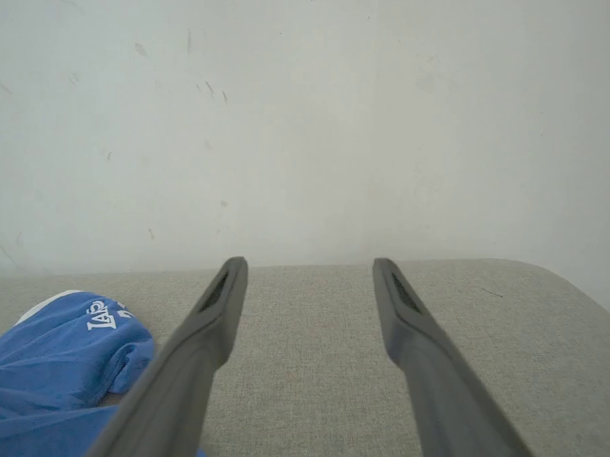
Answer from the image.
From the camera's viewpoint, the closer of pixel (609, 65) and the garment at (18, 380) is the garment at (18, 380).
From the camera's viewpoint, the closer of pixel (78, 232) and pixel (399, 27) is pixel (399, 27).
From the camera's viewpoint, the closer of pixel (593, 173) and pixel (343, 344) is pixel (343, 344).
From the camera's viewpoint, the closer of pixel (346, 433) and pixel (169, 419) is pixel (169, 419).
